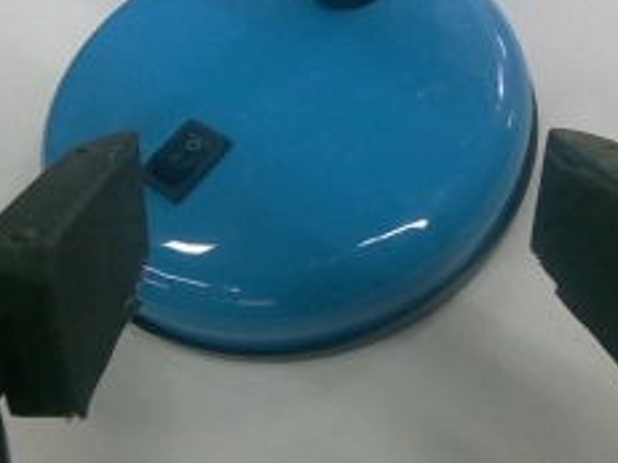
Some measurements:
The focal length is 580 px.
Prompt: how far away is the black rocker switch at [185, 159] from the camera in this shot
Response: 14.7 cm

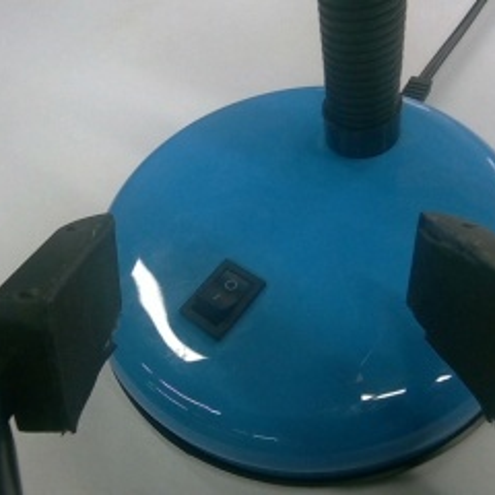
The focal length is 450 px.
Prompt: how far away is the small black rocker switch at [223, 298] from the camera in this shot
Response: 12.6 cm

